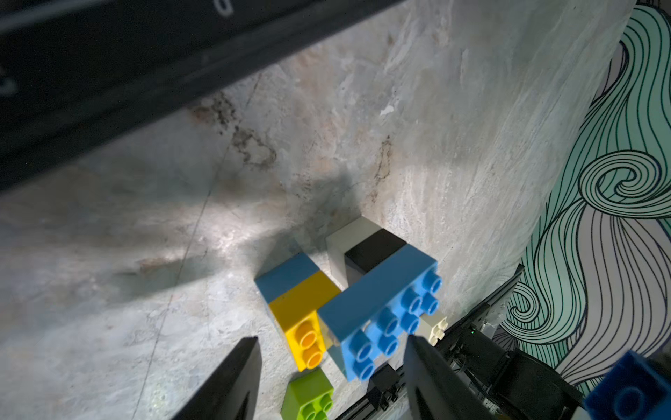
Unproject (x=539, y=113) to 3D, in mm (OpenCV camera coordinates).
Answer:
(258, -116, 290)

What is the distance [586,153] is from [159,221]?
28.34 inches

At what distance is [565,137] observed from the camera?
399 mm

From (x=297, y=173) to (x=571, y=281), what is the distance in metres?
0.713

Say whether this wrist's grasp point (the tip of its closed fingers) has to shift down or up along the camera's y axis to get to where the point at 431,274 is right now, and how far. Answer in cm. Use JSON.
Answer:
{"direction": "up", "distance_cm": 2.3}

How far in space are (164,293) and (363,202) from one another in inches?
4.59

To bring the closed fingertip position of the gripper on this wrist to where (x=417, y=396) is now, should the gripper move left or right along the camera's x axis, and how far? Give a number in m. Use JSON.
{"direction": "right", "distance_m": 0.030}

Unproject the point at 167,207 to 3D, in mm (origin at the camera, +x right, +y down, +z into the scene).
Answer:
(-64, -3, 92)

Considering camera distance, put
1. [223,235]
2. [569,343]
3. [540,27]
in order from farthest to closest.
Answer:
[569,343] → [540,27] → [223,235]

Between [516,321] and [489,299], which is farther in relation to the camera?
[516,321]

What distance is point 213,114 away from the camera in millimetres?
91

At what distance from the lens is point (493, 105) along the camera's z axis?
216 millimetres

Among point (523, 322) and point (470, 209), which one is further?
point (523, 322)

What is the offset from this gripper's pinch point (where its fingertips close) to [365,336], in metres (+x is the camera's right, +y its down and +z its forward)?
(0.014, -0.004, 0.000)

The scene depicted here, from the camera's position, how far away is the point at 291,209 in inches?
4.96

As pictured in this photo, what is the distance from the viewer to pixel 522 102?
250 mm

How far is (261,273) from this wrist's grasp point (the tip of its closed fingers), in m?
0.055

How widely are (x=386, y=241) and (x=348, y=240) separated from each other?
2.3cm

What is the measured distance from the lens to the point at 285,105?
106mm

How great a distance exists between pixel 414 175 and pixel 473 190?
0.114m

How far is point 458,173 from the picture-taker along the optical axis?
222mm

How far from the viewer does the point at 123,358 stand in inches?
4.00

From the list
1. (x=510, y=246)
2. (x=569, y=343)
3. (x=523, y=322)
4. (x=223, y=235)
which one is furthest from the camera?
(x=523, y=322)

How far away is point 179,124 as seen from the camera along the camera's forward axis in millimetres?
85

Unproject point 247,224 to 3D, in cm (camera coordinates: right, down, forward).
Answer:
(-4.0, 0.5, 11.4)

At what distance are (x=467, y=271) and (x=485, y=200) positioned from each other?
10.7 centimetres

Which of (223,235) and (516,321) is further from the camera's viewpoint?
(516,321)
